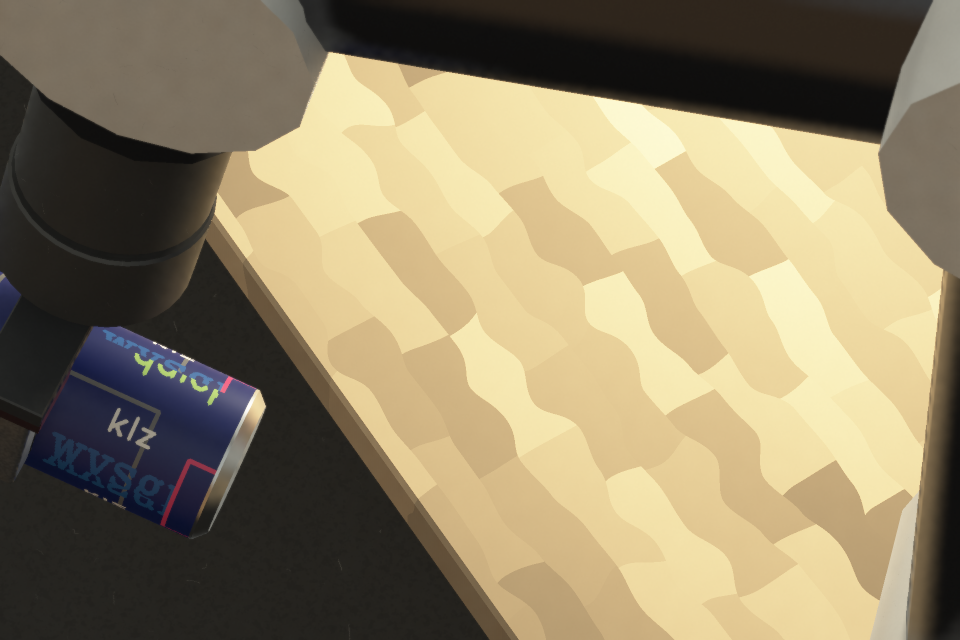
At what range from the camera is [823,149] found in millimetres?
1275

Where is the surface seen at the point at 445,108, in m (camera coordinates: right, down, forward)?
(-0.015, -0.090, 1.286)

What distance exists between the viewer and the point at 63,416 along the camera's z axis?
3.135 feet

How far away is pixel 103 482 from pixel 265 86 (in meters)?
0.23

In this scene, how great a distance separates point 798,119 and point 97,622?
133.0 cm

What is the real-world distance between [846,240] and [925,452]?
16.17 inches

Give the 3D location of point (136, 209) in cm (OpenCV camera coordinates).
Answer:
(-9.8, -3.1, 86.3)

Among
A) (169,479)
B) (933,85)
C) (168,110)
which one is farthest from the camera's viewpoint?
(169,479)

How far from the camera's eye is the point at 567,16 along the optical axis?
716 millimetres

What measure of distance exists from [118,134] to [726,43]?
19.8cm

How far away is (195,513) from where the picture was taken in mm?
962

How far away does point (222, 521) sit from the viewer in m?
2.01

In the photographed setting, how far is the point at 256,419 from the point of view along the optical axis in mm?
969

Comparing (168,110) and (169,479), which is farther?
(169,479)

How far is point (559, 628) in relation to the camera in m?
1.16

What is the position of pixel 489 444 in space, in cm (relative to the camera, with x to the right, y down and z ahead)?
(0.4, 4.9, 120.0)

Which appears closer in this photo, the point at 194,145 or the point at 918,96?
the point at 918,96

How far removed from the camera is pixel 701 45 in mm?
700

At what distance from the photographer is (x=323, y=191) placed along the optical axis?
1263 mm

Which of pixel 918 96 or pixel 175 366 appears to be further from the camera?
pixel 175 366

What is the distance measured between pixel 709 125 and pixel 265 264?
198 mm

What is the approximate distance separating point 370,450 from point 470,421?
0.04m

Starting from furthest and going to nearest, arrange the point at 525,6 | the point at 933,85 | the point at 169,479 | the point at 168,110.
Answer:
the point at 169,479 > the point at 168,110 > the point at 525,6 > the point at 933,85
